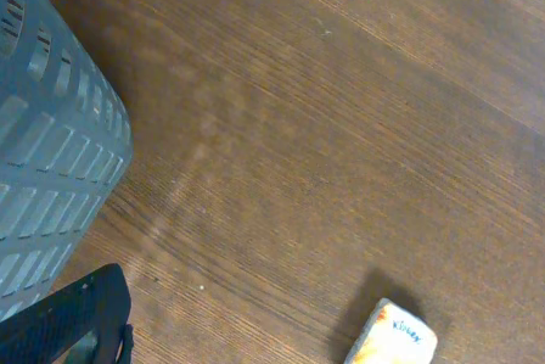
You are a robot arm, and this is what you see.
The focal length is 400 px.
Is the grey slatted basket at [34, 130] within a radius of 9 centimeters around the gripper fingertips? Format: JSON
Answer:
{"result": false}
